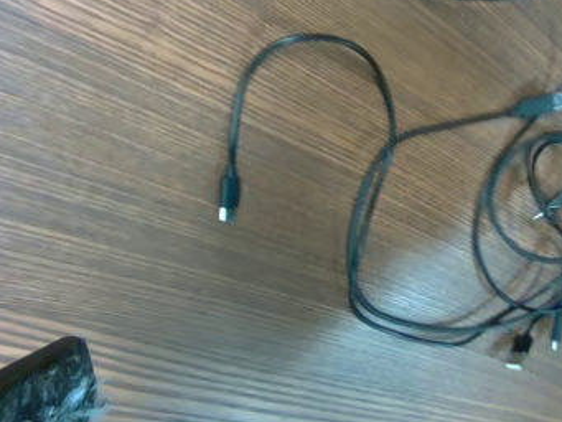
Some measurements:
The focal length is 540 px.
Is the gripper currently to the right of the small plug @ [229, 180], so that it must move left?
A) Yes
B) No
A) Yes
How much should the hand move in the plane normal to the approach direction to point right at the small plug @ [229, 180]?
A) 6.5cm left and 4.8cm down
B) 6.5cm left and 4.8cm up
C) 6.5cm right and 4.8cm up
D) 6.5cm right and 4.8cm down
A) 6.5cm left and 4.8cm down
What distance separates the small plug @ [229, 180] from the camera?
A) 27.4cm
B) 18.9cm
A) 27.4cm
